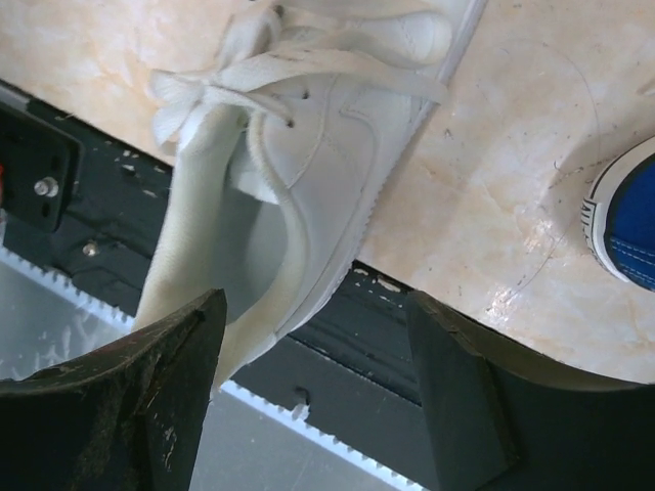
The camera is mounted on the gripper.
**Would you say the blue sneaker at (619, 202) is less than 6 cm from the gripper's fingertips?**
No

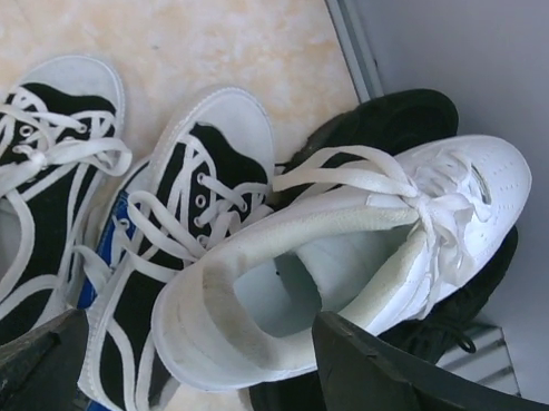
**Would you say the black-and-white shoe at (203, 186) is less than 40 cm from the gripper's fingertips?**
Yes

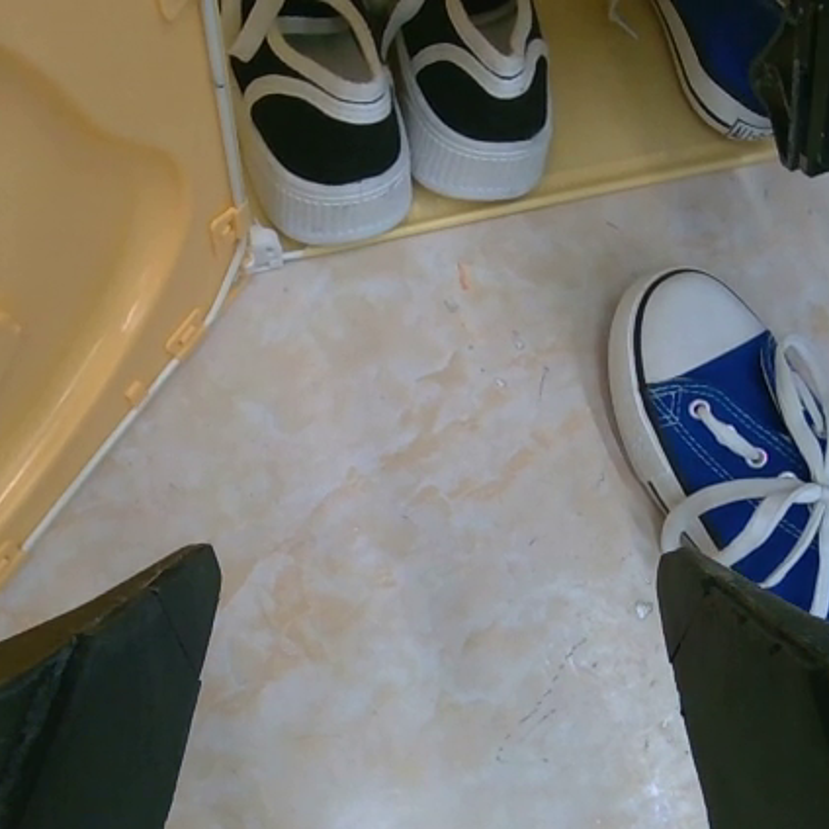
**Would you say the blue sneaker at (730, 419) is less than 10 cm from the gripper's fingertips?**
No

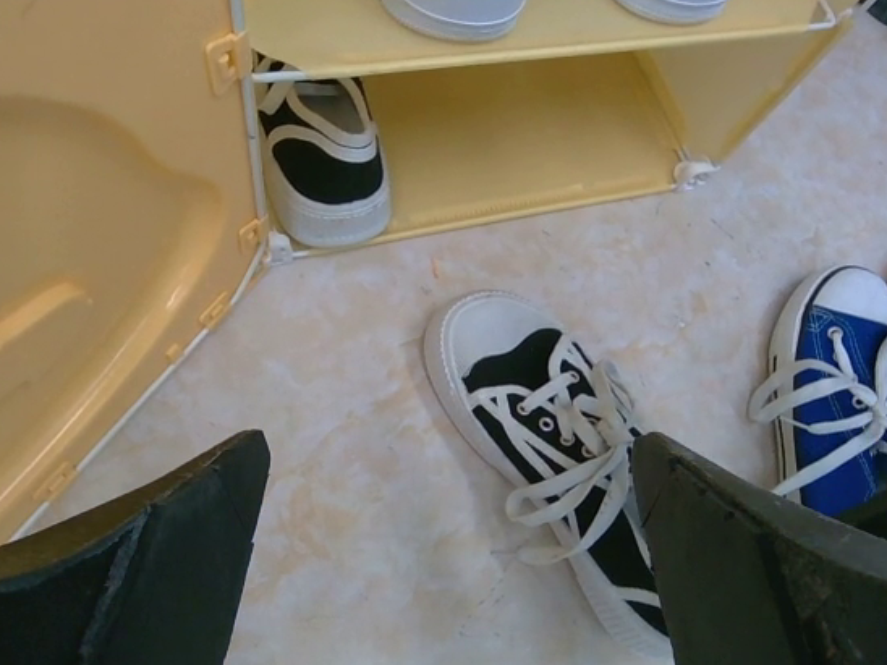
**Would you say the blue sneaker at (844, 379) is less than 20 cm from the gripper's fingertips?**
No

